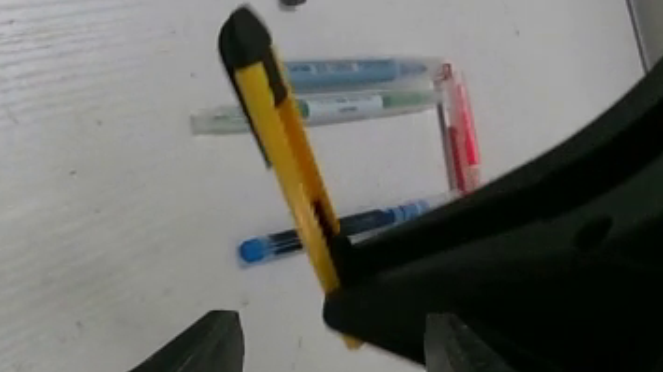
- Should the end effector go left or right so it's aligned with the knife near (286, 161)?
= left
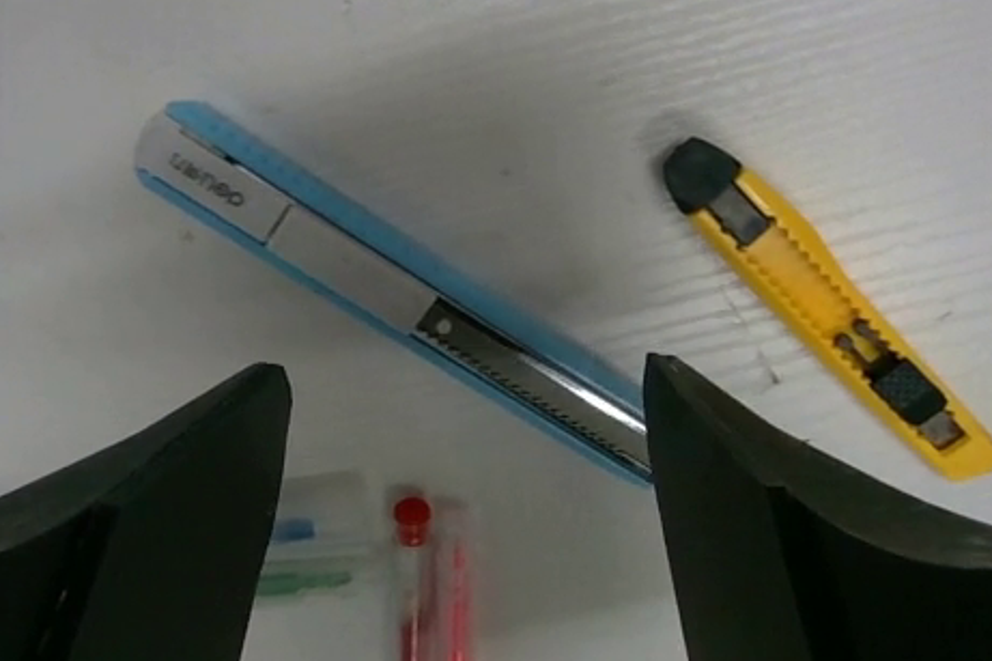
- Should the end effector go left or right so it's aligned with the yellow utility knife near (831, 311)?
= right
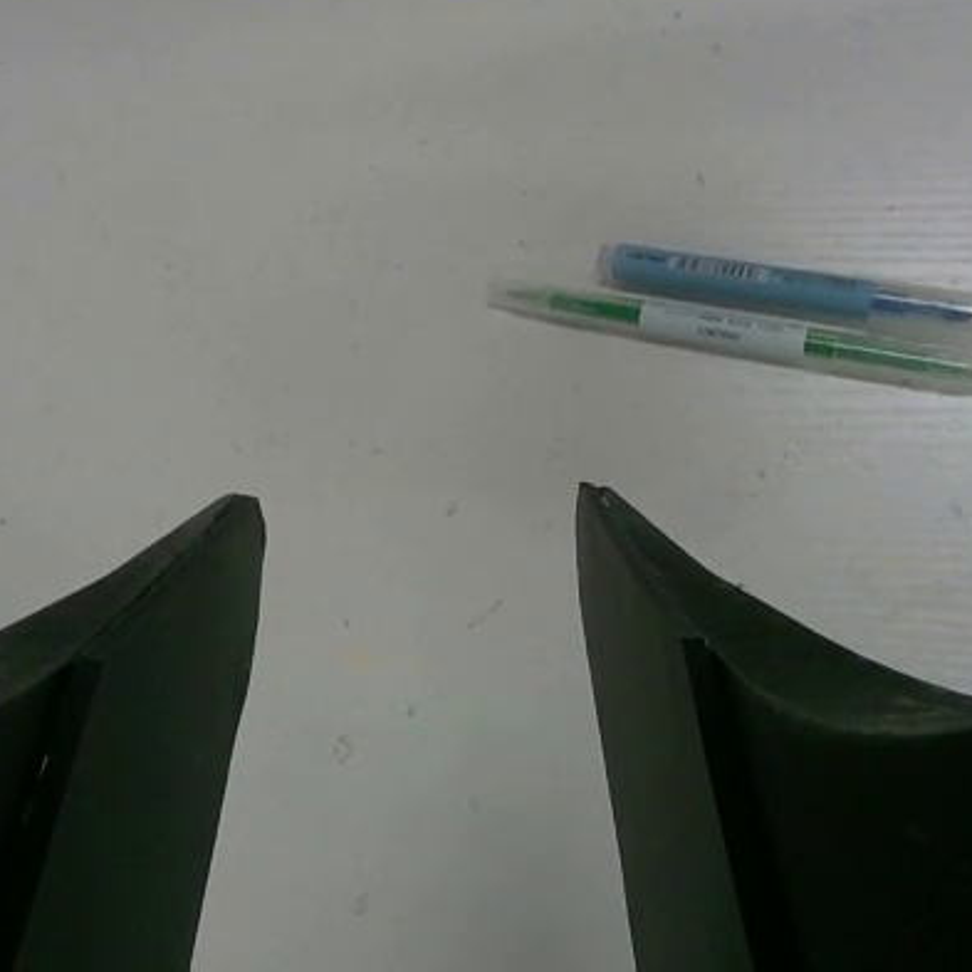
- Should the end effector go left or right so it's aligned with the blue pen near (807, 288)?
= right
